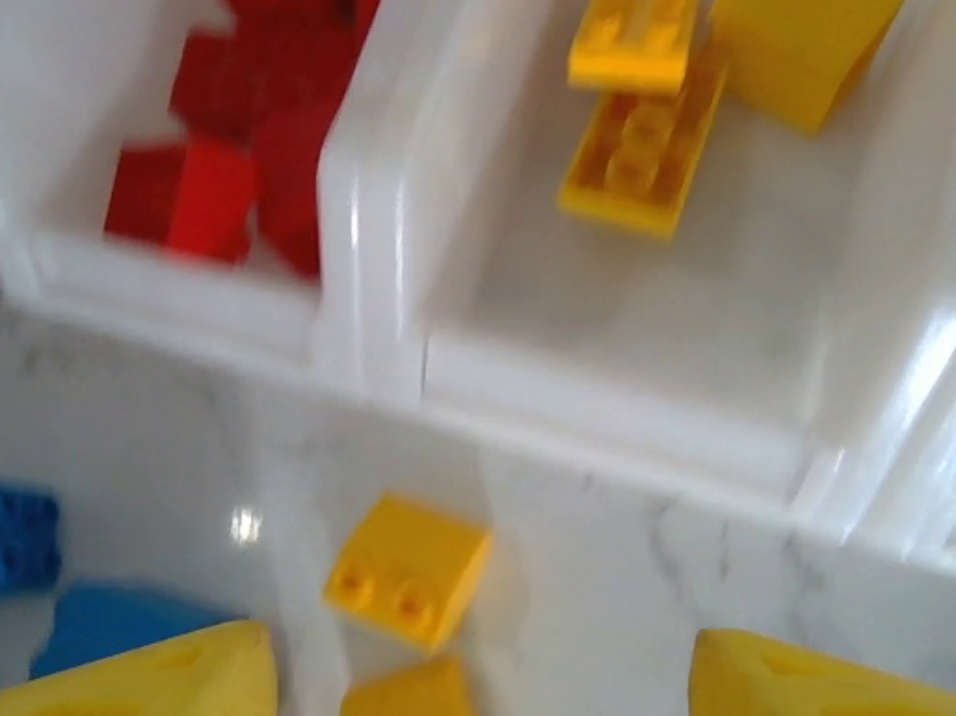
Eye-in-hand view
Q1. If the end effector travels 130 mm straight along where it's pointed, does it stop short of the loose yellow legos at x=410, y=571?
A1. no

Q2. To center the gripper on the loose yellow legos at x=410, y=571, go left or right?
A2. Left, judging by the image.

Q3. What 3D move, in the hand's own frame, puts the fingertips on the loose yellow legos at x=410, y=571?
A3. The gripper should go 18 mm to the left, 45 mm down and 73 mm forward.

